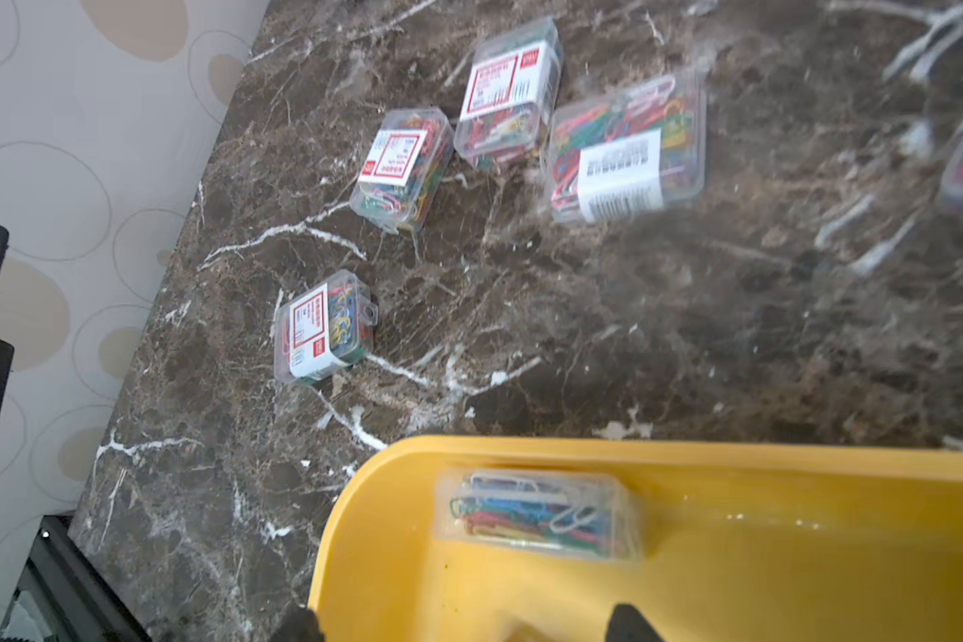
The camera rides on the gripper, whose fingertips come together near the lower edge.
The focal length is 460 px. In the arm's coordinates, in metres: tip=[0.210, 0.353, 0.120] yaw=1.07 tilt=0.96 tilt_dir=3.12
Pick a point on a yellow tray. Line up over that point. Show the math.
Yellow tray: pixel (882, 597)
Spot straight below the gripper: (617, 593)
Offset right in the picture ≈ 0.080 m
Offset up in the picture ≈ 0.003 m
Picture right, in the arm's axes = (cos(yaw), sin(yaw)) = (cos(1.07), sin(1.07)) = (0.480, 0.877)
Picture up, in the arm's axes = (-sin(yaw), cos(yaw)) = (-0.877, 0.480)
Move = offset right * picture right + offset up * picture up = 0.080 * (0.480, 0.877) + 0.003 * (-0.877, 0.480) = (0.036, 0.072) m
New position = tip + move = (0.210, 0.353) + (0.036, 0.072) = (0.246, 0.425) m
Distance to move = sqrt(0.036^2 + 0.072^2) = 0.080 m
Lined up before the move (within 0.02 m)? 0.080 >= 0.02, so no
